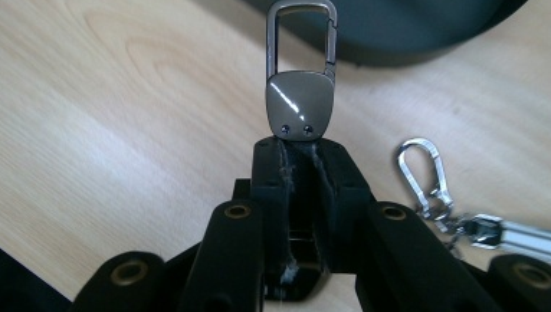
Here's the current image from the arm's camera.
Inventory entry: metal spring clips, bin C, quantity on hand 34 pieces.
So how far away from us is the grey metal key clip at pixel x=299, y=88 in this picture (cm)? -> 9.7
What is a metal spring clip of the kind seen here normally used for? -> It is normally used to attach keys or similar items to a ring, strap or bag.
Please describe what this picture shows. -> A black gripper is positioned at a metal clip above a light wood-grain surface, with another shiny metal clip to the right and part of a dark, curved object at the top.
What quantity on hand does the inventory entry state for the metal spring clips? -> 34 pieces
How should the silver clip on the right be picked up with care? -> It should be grasped gently by its metal body, without forcing the hook.
